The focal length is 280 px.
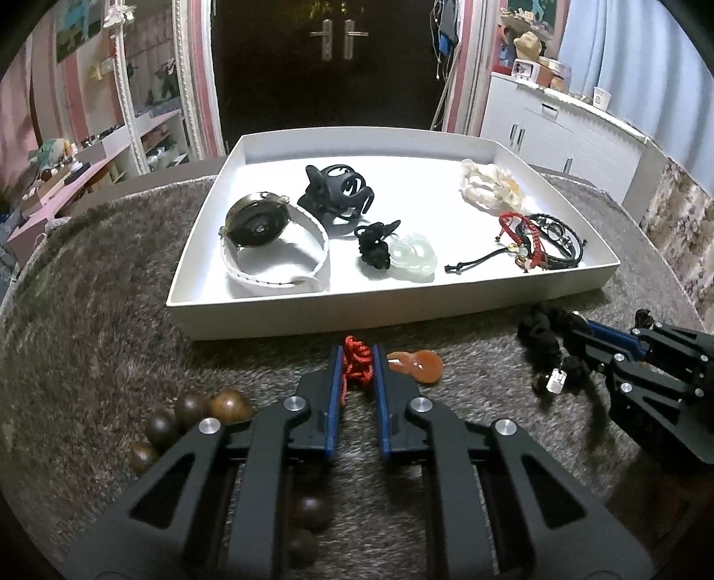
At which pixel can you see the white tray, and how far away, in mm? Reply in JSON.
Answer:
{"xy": [312, 319], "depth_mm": 132}

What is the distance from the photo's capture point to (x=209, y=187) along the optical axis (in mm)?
247

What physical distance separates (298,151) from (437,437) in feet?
1.016

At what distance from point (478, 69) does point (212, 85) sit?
1.521 meters

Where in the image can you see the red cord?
(357, 364)

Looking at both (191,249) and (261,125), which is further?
(261,125)

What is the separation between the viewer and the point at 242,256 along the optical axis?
179 mm

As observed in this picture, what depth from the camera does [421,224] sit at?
0.216m

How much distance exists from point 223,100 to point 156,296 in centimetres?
170.6

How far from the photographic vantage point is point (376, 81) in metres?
1.338

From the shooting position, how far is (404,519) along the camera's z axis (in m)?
0.084

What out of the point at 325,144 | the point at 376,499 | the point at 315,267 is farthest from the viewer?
the point at 325,144

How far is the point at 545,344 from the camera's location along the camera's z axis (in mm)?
127

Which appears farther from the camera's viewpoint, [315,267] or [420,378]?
[315,267]

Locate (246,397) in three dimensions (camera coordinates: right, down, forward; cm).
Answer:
(-5.3, 5.5, 11.9)

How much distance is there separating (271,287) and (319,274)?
0.026 metres

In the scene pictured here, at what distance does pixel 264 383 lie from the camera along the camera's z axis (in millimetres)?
124

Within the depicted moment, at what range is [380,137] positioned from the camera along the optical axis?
293 mm

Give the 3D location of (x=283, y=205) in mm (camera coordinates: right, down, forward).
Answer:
(-45, -50, 164)
